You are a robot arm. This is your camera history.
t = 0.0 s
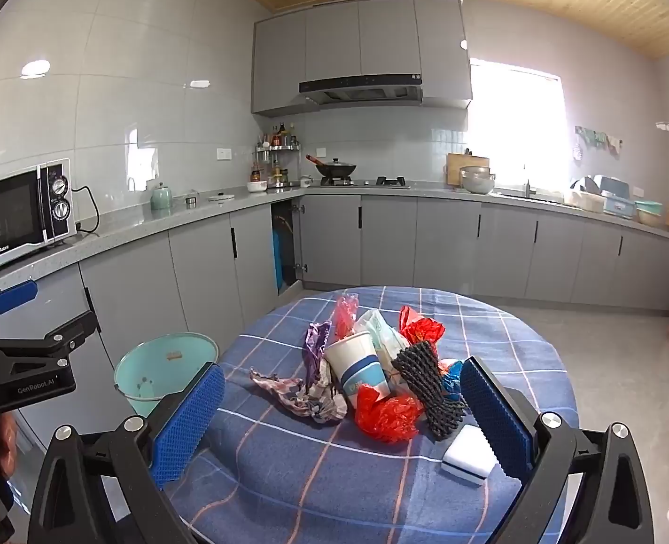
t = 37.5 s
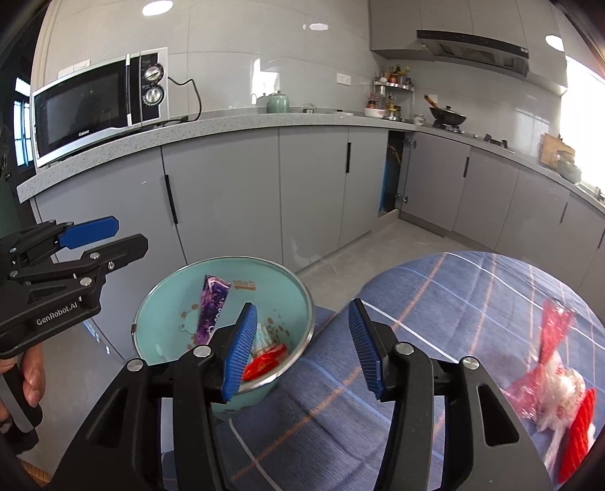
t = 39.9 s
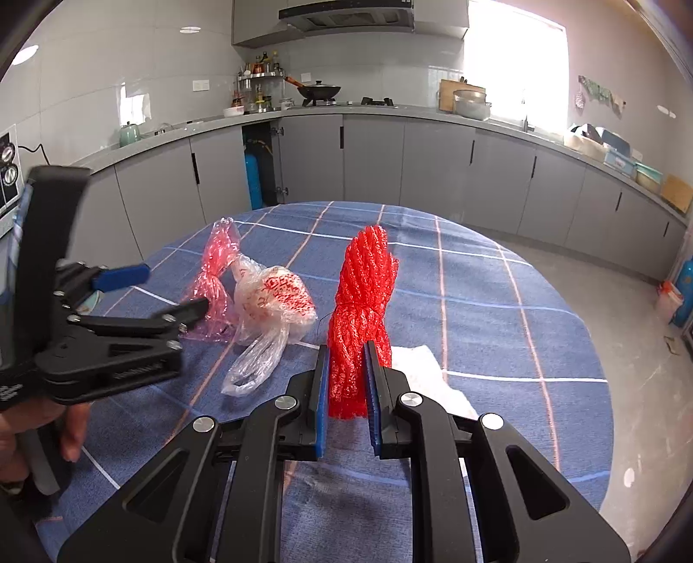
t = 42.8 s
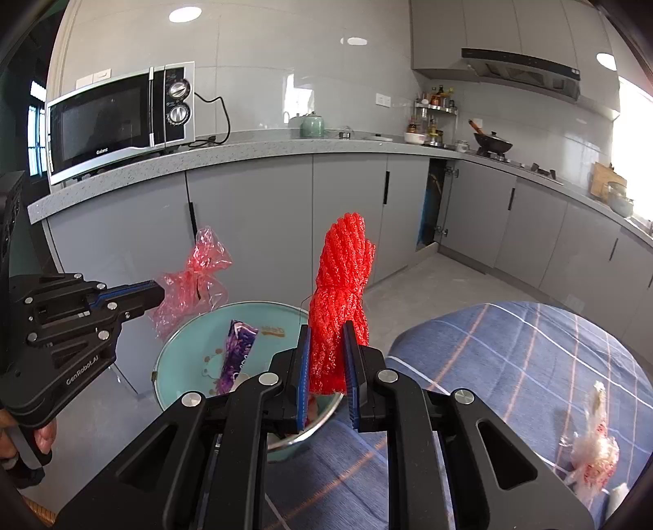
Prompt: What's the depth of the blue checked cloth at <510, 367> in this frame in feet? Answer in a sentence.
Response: The depth is 0.7 ft.

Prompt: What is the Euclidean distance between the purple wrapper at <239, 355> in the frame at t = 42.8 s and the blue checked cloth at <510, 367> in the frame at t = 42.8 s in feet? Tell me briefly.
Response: roughly 1.2 ft

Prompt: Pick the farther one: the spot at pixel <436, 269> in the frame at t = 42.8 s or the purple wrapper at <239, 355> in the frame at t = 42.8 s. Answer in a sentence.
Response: It would be the spot at pixel <436, 269> in the frame at t = 42.8 s.

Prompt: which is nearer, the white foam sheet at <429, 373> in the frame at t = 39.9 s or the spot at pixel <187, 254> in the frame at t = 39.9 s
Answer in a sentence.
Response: It looks like the white foam sheet at <429, 373> in the frame at t = 39.9 s is nearer.

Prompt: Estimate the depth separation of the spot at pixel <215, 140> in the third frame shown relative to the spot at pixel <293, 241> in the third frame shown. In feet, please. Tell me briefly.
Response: 2.2 ft, approximately.

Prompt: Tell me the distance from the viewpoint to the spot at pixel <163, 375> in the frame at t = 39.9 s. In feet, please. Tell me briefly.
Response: Somewhere near 0.4 ft.

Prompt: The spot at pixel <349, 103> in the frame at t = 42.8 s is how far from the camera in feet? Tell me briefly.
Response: 4.5 ft, roughly.

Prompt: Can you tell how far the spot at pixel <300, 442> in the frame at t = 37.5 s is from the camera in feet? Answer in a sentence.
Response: Its depth is about 0.4 ft.

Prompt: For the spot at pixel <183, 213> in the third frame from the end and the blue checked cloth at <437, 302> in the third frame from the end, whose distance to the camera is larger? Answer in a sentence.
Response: The farther one is the spot at pixel <183, 213> in the third frame from the end.

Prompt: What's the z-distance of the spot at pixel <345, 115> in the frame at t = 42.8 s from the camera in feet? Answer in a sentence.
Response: It's 4.6 ft away.

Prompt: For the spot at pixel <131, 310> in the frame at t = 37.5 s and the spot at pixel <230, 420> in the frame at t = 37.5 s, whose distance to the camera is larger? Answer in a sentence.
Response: It would be the spot at pixel <131, 310> in the frame at t = 37.5 s.

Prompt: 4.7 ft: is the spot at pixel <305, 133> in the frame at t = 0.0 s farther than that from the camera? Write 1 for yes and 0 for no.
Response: 1

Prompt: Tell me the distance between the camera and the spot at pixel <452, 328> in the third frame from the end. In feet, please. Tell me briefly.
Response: 0.7 ft from the camera.

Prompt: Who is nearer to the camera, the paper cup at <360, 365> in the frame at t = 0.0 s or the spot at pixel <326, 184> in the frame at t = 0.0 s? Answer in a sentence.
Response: That would be the paper cup at <360, 365> in the frame at t = 0.0 s.

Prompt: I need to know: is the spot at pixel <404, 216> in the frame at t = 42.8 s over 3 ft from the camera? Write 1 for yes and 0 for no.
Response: 1

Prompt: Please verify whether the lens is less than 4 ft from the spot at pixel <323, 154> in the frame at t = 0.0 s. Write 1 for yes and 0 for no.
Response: 0

